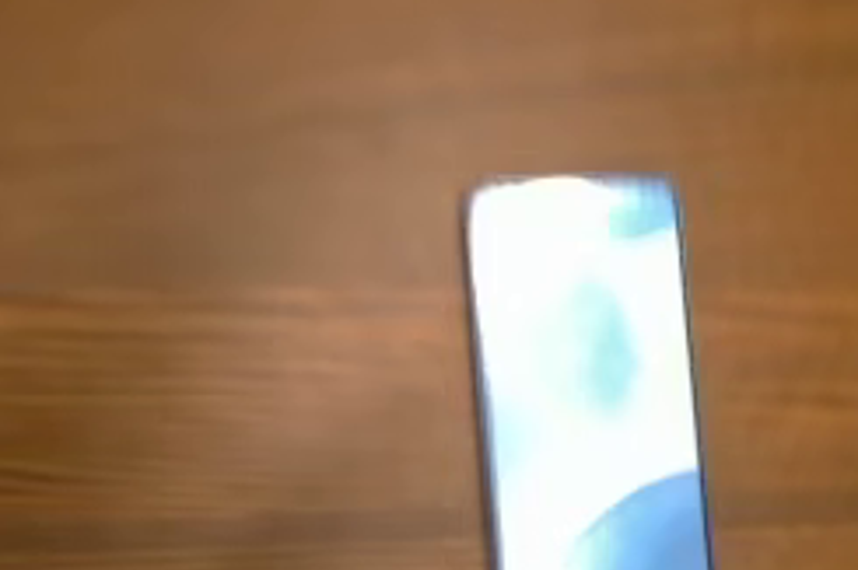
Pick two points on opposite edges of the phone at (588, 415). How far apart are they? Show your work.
Physical span ≈ 7.4 cm
Edges: (482, 425), (694, 406)
Span in pixels = √((694 - 482)² + (425 - 406)²) = 213 px
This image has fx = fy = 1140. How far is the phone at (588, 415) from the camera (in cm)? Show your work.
Depth = focal length · physical span / span in pixels = 1140 · 7.4 / 213 = 39.6 cm
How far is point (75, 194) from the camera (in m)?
0.362
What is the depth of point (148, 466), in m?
0.357
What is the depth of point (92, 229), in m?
0.362
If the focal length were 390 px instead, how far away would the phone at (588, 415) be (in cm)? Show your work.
Depth = focal length · physical span / span in pixels = 390 · 7.4 / 213 = 13.5 cm
